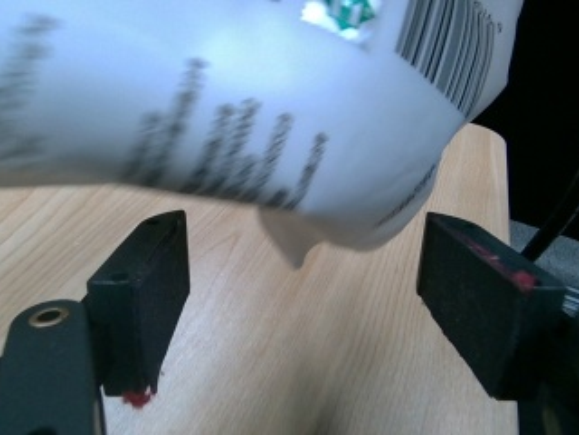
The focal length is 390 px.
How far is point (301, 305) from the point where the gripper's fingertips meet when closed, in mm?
65

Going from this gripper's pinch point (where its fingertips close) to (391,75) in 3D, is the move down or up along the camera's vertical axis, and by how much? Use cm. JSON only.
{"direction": "up", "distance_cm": 2.9}

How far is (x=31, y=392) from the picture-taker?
0.058 meters

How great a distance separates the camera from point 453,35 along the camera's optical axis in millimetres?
66

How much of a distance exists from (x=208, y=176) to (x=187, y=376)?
0.112 meters

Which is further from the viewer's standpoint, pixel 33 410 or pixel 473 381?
pixel 473 381

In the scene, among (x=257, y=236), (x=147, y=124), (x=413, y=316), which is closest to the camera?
(x=147, y=124)

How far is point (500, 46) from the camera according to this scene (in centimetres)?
7.8

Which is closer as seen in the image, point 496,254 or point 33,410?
point 33,410

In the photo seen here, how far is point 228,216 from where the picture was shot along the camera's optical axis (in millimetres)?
212

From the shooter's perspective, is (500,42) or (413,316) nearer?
(500,42)

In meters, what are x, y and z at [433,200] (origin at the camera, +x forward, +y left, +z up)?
(0.246, -0.087, 0.010)

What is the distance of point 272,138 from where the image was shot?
51 mm

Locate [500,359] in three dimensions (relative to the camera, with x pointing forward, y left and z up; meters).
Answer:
(0.087, -0.045, -0.031)

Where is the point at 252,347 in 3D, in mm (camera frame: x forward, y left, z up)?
(152, 15, -50)

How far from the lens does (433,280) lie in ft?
0.381

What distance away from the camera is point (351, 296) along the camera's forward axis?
179mm

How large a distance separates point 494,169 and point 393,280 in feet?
0.490

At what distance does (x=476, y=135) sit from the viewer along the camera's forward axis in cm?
32.4

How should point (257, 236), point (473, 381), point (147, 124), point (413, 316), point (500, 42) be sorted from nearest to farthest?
1. point (147, 124)
2. point (500, 42)
3. point (473, 381)
4. point (413, 316)
5. point (257, 236)

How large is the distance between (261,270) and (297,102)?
139 mm

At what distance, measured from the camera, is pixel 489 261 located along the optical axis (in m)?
0.092

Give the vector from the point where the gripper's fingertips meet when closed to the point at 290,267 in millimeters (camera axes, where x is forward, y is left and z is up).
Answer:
(74, 3, -16)

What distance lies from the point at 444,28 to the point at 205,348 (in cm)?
13.0

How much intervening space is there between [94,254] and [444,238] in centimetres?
15.0

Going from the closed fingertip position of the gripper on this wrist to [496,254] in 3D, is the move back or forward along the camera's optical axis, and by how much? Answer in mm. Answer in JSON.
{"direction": "back", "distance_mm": 18}

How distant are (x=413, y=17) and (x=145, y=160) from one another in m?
0.044
